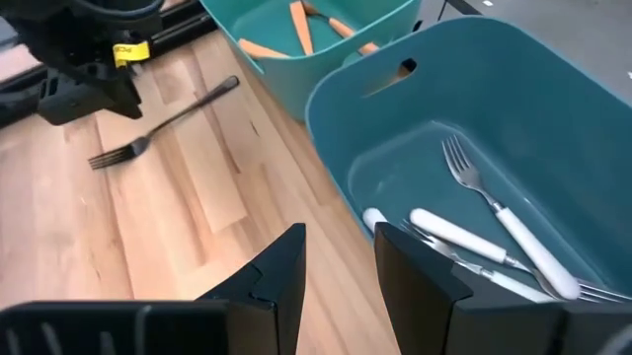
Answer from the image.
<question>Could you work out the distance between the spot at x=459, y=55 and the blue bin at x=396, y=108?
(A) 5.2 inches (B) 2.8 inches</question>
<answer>(B) 2.8 inches</answer>
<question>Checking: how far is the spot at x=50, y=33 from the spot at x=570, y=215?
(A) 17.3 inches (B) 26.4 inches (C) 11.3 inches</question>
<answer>(A) 17.3 inches</answer>
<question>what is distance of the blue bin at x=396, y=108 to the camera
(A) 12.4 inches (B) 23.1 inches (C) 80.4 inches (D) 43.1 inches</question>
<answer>(A) 12.4 inches</answer>
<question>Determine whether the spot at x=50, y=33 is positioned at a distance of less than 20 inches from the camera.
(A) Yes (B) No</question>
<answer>(A) Yes</answer>
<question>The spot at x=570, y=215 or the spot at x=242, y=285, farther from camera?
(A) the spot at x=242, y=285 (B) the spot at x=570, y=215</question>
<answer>(B) the spot at x=570, y=215</answer>
